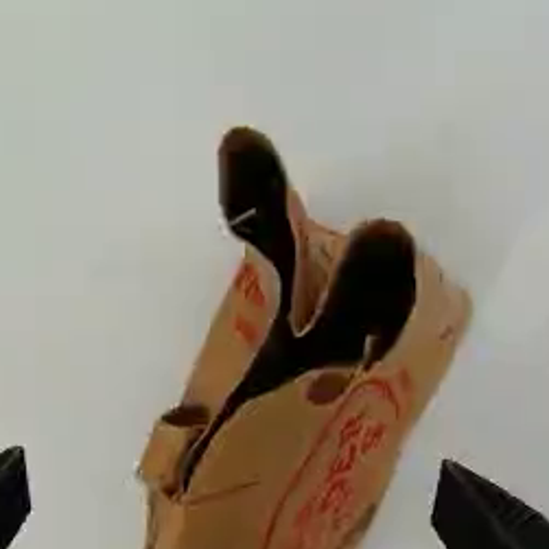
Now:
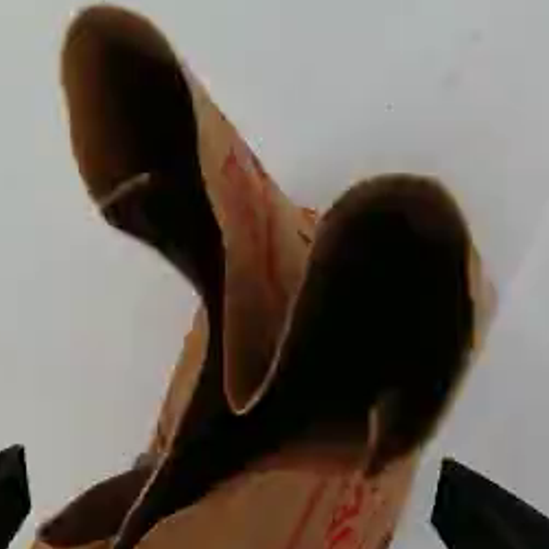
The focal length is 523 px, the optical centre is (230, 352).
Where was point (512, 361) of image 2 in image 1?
[488, 367]
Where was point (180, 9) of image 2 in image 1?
[213, 61]
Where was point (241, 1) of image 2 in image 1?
[266, 56]
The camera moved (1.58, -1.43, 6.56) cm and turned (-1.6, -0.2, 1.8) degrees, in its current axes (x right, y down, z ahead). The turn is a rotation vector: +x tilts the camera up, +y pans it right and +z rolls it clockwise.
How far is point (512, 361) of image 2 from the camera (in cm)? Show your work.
Same point in image 1: (488, 367)
Lens distortion: small
Corrected for the turn = (488, 367) rotated by (1.6, 0.2, -1.8) degrees = (490, 344)
Disparity in x = 490 - 512 = -22 px
Pixels from centre = 490 - 230 = 260 px
Depth = (focal length * move right - pixels from centre * move ahead) / disparity = (523 * 1.58 - 260 * 6.56) / (-22) = (826.34 - 1705.6) / (-22) = -879.26 / (-22) = 40.0 cm
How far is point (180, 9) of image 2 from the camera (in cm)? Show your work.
Same point in image 1: (213, 61)
Lens distortion: small
Corrected for the turn = (213, 61) rotated by (1.6, 0.2, -1.8) degrees = (205, 42)
Disparity in y = 42 - 9 = 33 px
Pixels from centre = 42 - 352 = -310 px
Depth = (focal length * move down - pixels from centre * move ahead) / disparity = (523 * (-1.43) - (-310) * 6.56) / 33 = (-747.89 - (-2033.6)) / 33 = 1285.71 / 33 = 39.0 cm
